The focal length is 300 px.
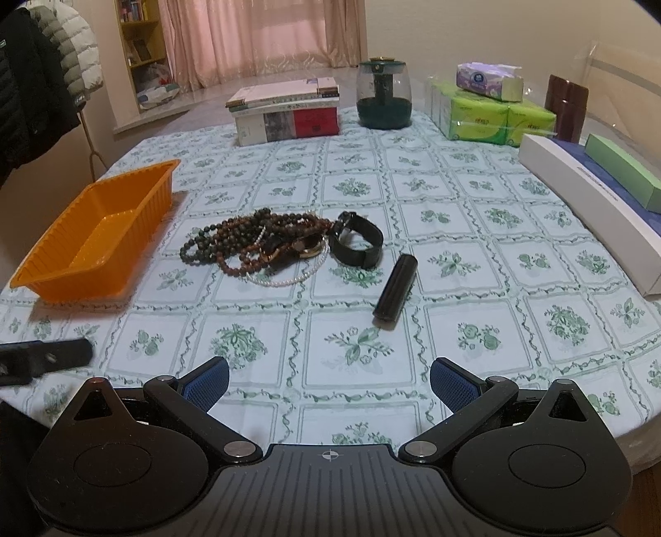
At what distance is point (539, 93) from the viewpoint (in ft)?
3.666

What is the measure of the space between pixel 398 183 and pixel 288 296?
0.247m

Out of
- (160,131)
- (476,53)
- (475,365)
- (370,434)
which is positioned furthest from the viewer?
(476,53)

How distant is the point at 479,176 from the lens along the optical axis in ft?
1.371

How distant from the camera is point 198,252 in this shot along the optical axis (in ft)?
1.093

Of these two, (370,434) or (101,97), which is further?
(101,97)

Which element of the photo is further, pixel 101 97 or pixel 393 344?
pixel 101 97

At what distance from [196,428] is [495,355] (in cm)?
22.3

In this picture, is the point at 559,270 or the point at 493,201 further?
the point at 493,201

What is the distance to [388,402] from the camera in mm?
202

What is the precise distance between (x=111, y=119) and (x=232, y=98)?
4.548 ft

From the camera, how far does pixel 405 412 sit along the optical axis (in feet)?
0.641

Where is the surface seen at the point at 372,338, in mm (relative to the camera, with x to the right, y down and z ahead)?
(33, 43, 240)

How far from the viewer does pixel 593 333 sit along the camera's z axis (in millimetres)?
206

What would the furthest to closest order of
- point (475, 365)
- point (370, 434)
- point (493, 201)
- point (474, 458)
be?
point (493, 201) → point (475, 365) → point (370, 434) → point (474, 458)

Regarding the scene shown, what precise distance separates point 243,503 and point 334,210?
368mm

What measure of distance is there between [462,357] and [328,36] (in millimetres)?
2167

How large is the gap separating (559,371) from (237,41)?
2374 mm

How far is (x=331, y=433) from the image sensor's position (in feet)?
0.626

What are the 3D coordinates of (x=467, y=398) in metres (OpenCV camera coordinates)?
(0.048, 0.040, 0.095)

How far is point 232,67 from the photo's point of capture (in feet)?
5.559

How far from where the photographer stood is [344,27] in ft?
4.843

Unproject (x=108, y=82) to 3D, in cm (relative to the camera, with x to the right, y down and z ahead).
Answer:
(-128.2, -116.8, 113.7)
